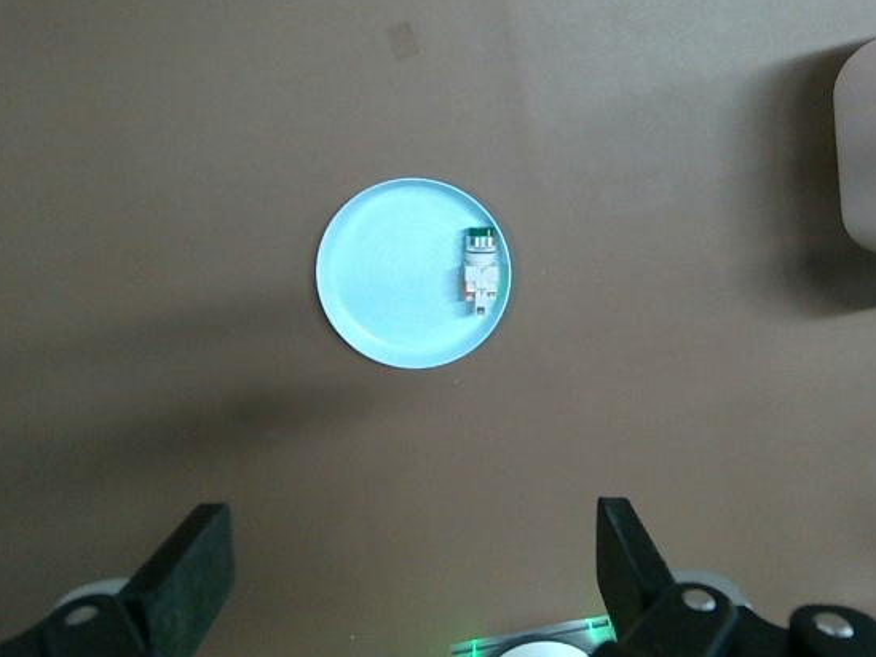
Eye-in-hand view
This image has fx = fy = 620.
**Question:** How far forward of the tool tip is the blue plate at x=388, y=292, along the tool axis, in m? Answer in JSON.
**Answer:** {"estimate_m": 0.444}

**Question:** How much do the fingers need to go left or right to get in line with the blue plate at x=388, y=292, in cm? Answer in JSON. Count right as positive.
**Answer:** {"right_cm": -5.7}

